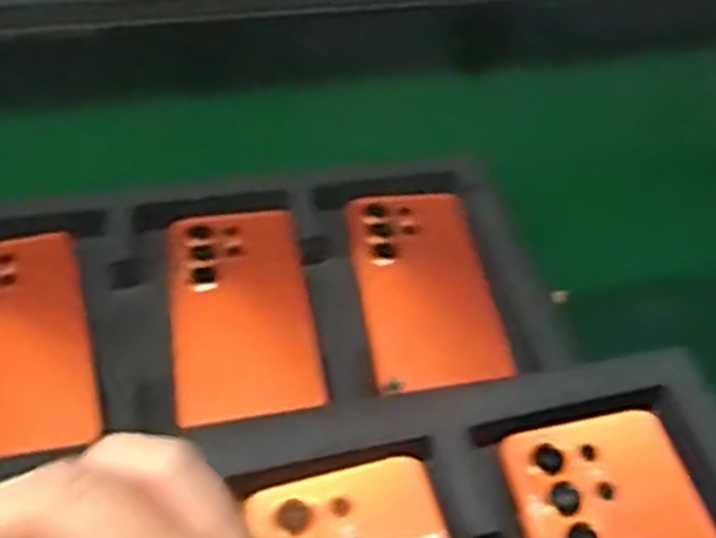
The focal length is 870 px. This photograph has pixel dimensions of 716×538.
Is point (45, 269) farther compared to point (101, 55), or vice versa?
point (101, 55)

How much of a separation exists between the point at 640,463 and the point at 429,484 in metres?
0.097

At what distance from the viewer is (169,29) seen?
0.912 meters

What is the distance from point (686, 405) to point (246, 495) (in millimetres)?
203

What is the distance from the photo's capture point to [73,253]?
0.566 meters

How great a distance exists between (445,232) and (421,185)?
49 millimetres

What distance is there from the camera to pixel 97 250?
21.75 inches

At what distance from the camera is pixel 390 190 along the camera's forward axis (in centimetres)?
61.1

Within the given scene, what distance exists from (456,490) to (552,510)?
43 mm

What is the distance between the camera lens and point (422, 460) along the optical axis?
1.249 ft

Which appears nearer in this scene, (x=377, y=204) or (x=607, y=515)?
(x=607, y=515)

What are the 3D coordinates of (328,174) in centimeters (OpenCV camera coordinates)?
(-1.9, -6.3, 59.5)

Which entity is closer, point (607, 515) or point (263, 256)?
point (607, 515)

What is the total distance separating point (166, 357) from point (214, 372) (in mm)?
29

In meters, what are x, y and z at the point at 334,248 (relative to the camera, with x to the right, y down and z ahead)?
(-0.014, -0.013, 0.564)

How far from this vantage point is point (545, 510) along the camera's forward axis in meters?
0.369

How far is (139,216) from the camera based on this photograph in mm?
567

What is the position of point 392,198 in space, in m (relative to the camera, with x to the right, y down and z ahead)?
(0.025, -0.049, 0.606)

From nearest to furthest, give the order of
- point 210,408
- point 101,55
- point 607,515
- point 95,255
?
point 607,515 < point 210,408 < point 95,255 < point 101,55

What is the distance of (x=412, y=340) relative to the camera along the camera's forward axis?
51.3 cm

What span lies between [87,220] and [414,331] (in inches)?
8.70

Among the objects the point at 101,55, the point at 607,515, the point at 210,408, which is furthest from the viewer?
the point at 101,55

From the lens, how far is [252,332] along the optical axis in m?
0.516
